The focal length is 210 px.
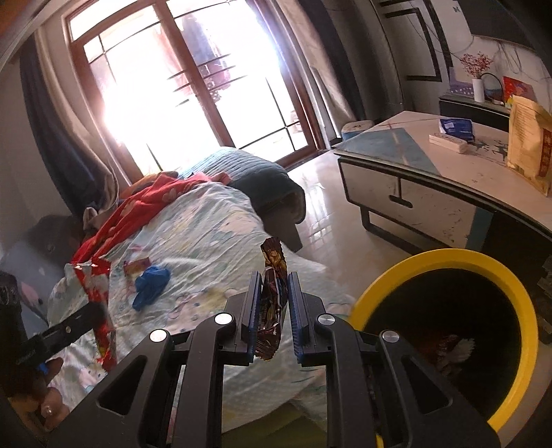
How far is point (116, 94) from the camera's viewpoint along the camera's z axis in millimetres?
1076

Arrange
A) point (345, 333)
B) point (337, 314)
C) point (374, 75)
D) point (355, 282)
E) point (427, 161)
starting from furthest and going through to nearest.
1. point (374, 75)
2. point (355, 282)
3. point (427, 161)
4. point (337, 314)
5. point (345, 333)

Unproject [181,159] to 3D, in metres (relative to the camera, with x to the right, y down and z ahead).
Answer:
(-0.781, -0.566, 1.597)

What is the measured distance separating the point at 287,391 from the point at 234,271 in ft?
0.532

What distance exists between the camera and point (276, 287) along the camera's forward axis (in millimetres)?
119

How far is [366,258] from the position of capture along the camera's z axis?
0.882 metres

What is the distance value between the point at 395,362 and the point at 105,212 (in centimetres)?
147.0

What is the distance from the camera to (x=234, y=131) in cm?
169.9

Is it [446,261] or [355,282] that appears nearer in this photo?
[446,261]

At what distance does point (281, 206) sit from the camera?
0.871m

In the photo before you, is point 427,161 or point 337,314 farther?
point 427,161

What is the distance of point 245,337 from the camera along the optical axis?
7.1 cm

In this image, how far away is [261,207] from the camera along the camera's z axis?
84.4cm

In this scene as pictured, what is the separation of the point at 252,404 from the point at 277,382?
0.108 ft

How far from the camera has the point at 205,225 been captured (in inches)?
15.67

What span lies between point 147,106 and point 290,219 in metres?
1.475

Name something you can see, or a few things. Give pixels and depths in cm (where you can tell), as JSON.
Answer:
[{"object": "crumpled blue glove", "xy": [150, 284], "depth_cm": 28.4}, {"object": "purple-orange wrapper", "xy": [136, 265], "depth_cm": 34.1}, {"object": "yellow-rimmed black bin", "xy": [445, 257], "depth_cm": 21.1}, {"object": "brown paper bag", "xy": [529, 148]}, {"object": "dark brown snack wrapper", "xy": [272, 275], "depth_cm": 12.3}, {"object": "low white table", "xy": [458, 179]}]

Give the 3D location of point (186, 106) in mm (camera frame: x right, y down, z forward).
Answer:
(-722, -983, 1417)
